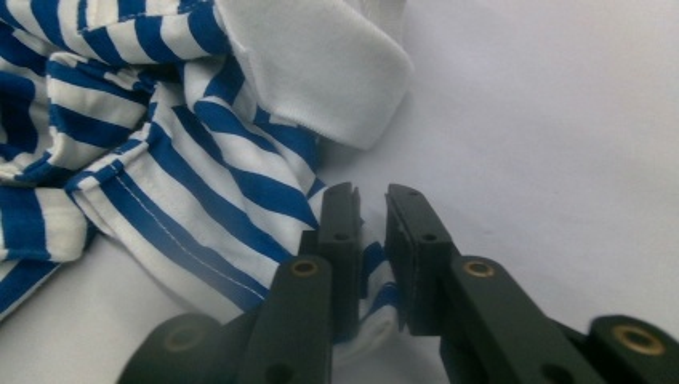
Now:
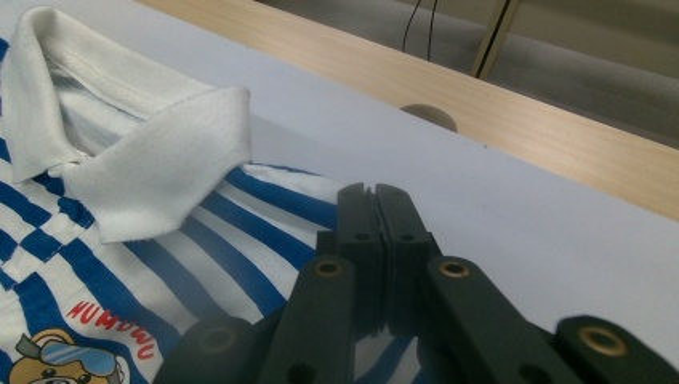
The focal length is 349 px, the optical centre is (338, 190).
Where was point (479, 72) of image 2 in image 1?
out of view
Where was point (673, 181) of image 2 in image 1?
out of view
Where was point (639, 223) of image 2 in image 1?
out of view
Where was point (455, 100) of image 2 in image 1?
out of view
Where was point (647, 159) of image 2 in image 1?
out of view
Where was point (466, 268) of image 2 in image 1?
on the gripper
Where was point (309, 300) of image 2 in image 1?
on the gripper
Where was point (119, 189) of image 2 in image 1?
out of view
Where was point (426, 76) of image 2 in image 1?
out of view
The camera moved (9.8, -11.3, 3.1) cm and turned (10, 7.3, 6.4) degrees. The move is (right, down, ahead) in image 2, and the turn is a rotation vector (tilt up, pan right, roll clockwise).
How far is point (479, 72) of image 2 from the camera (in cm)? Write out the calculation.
In image 1: out of view, so can't triangulate
Depth ≈ 132.6 cm
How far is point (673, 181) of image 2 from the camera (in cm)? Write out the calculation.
In image 1: out of view, so can't triangulate
Depth ≈ 23.7 cm
